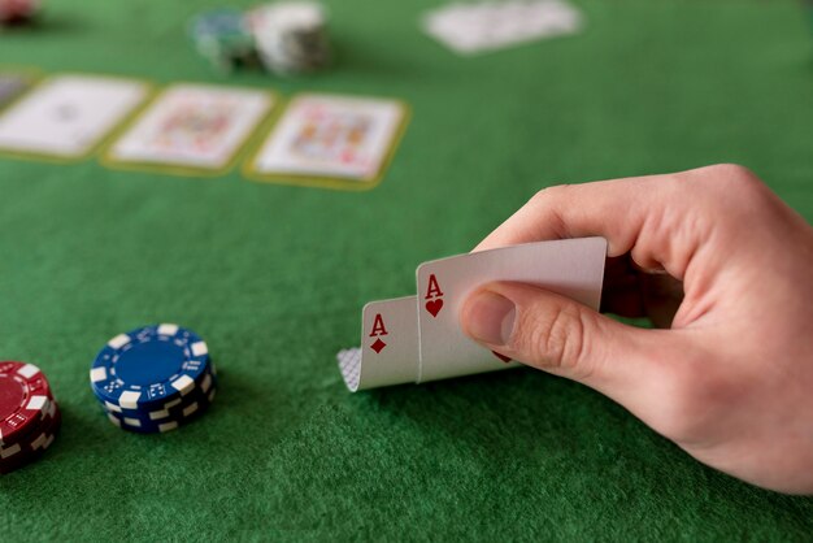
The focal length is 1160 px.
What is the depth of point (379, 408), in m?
0.379
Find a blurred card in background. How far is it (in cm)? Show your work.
Position in the image: (192, 127)
Edge pixels: (107, 153), (273, 101)
Size in pixels = √((273 - 107)² + (153 - 101)²) = 174 px
True size ≈ 8.4 cm
Depth = focal length · true size / size in pixels = 1160 · 8.4 / 174 = 56.0 cm
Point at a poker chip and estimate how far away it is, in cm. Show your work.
Position in the image: (153, 378)
Edge pixels: (92, 387), (214, 368)
Size in pixels = √((214 - 92)² + (387 - 368)²) = 123 px
True size ≈ 4.0 cm
Depth = focal length · true size / size in pixels = 1160 · 4.0 / 123 = 37.7 cm
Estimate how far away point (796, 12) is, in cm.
69.6
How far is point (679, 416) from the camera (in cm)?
32.6
